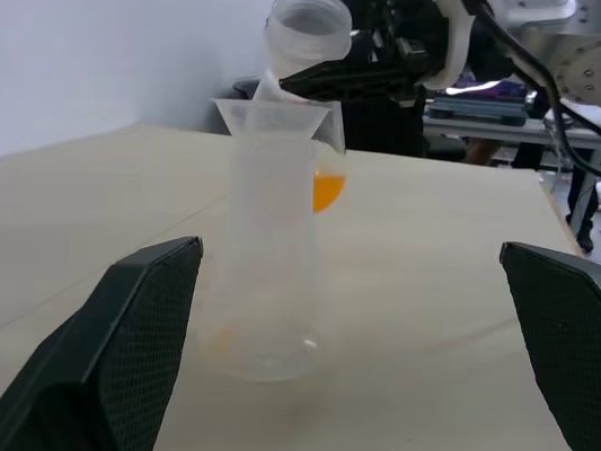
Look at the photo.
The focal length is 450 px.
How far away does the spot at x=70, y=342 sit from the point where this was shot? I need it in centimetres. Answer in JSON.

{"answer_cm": 6.2}

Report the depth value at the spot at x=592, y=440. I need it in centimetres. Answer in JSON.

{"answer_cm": 6.6}

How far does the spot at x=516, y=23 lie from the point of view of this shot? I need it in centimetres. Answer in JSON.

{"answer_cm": 25.3}

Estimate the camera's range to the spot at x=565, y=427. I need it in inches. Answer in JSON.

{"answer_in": 2.8}

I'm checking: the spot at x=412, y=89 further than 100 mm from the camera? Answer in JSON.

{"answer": true}

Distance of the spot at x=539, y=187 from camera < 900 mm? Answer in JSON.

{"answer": true}

